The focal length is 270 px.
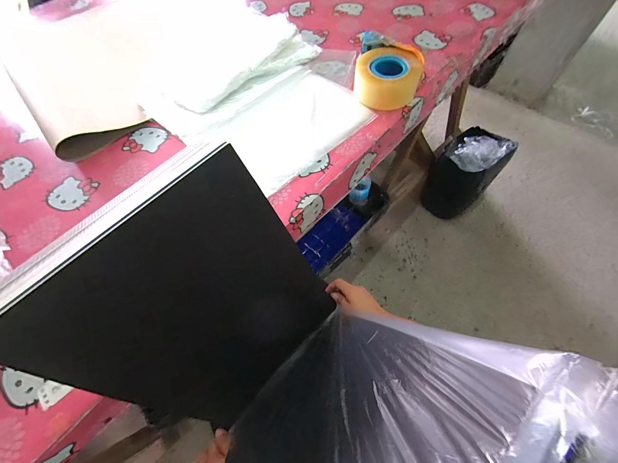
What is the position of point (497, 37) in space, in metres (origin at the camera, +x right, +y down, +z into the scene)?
(0.474, -0.487, 0.669)

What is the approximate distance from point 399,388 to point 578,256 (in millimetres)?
1413

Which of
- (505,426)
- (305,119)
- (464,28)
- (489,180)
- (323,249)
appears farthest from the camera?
(489,180)

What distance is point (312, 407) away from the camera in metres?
0.401

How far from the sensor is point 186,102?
559 millimetres

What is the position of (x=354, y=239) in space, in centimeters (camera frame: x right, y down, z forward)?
(17.8, 2.9, 103.2)

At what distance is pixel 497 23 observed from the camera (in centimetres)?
64.5

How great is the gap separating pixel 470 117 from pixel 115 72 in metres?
1.771

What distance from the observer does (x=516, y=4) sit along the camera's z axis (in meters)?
0.667

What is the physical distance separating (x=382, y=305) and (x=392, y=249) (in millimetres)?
273

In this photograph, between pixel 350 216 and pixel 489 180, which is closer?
pixel 350 216

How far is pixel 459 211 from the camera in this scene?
128.0 centimetres

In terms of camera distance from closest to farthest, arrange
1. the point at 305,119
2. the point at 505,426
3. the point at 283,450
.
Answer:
1. the point at 505,426
2. the point at 283,450
3. the point at 305,119

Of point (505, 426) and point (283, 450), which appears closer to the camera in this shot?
point (505, 426)

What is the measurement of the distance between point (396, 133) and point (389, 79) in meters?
0.102

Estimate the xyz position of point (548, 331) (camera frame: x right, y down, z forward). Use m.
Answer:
(0.965, 0.404, 1.076)

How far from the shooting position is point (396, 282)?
48.07 inches

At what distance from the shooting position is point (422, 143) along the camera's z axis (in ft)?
3.864

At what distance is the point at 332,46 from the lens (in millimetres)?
649

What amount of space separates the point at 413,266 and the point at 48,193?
49.13 inches

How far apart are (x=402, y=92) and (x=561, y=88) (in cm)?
186.3

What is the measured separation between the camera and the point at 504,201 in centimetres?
138.0

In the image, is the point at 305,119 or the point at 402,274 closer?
the point at 305,119
